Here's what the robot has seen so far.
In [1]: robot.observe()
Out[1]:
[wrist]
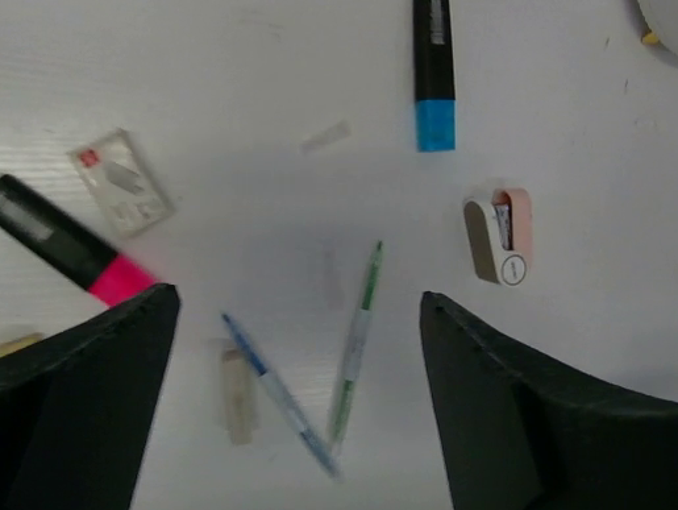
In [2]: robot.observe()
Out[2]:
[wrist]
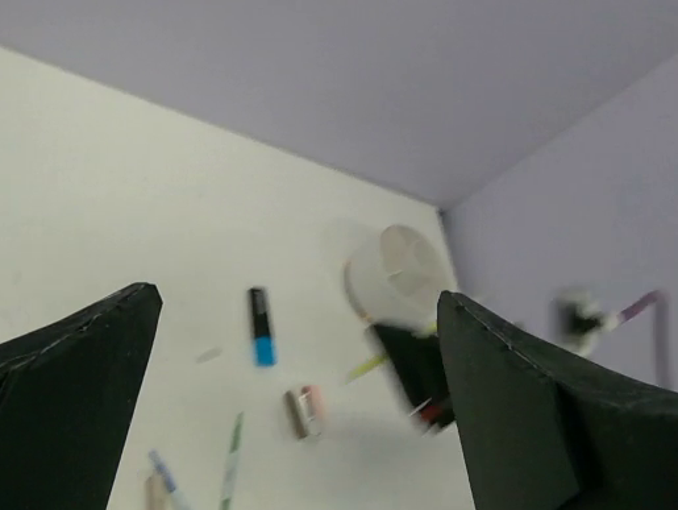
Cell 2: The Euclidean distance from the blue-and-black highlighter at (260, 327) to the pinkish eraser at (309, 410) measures 119 mm.
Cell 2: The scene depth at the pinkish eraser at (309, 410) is 635 mm.
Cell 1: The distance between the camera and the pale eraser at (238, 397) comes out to 308 mm.
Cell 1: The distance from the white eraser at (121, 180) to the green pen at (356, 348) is 181 mm.
